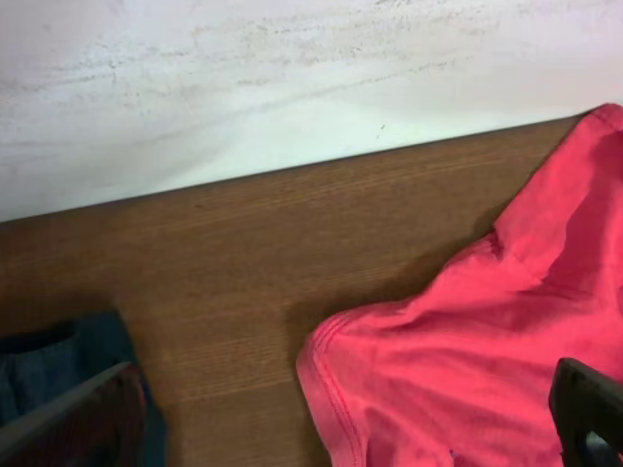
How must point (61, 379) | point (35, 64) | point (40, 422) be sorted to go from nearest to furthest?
1. point (40, 422)
2. point (35, 64)
3. point (61, 379)

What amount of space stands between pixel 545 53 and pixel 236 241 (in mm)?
232

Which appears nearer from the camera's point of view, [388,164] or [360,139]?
[360,139]

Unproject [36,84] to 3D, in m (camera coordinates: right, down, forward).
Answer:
(-0.118, -0.064, 0.192)

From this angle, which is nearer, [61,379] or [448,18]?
[448,18]

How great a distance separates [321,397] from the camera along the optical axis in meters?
0.266

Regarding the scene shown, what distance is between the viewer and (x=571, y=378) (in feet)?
0.270

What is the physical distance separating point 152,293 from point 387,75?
0.700ft

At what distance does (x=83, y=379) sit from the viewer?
0.260 meters

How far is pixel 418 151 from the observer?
1.048 feet

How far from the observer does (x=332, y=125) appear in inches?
10.60

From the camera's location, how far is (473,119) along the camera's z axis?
11.57 inches

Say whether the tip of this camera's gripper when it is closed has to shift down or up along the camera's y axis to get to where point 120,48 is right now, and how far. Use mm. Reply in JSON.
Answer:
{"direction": "up", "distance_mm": 110}

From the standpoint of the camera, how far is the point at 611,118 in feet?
1.011

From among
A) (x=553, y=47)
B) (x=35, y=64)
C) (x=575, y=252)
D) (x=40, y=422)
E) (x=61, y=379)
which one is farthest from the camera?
(x=575, y=252)

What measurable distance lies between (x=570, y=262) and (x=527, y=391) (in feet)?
0.308

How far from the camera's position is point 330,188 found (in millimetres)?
316

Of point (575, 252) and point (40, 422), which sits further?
point (575, 252)

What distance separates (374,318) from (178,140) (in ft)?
0.532

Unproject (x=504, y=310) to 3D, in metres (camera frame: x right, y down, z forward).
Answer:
(0.129, 0.052, 0.271)

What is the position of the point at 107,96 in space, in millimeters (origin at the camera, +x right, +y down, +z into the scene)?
(-95, -64, 206)

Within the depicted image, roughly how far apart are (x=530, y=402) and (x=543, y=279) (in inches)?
3.23

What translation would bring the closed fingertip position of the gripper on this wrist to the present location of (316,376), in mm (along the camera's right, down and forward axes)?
(-4, 57, 173)

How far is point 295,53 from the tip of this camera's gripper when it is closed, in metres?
0.159

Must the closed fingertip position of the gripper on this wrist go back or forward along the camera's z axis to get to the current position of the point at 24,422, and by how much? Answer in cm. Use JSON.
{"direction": "back", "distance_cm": 2.4}

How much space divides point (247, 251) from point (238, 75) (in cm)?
13.4

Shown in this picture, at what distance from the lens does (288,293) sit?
0.978 ft
